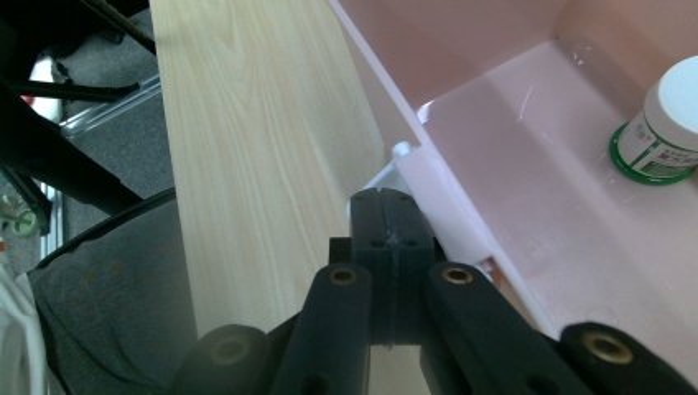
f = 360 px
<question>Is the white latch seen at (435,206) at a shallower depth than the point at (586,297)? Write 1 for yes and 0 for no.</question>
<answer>1</answer>
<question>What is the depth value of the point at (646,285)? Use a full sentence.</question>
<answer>From where the picture was taken, the point at (646,285) is about 17.6cm away.</answer>
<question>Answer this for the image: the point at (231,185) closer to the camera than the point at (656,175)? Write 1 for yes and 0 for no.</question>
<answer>0</answer>
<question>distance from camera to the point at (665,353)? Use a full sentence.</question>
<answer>From the viewpoint of this photo, the point at (665,353) is 16.5cm away.</answer>
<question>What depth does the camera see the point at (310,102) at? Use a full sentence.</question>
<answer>The camera's distance to the point at (310,102) comes out to 26.9cm.</answer>
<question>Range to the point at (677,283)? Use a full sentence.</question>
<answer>The point at (677,283) lies at roughly 17.4cm from the camera.</answer>
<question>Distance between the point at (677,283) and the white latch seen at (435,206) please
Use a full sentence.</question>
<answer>The distance from the point at (677,283) to the white latch seen at (435,206) is 16.9cm.</answer>
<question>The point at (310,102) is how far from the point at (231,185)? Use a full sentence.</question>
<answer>A string stretched from the point at (231,185) to the point at (310,102) would measure 8.5cm.</answer>
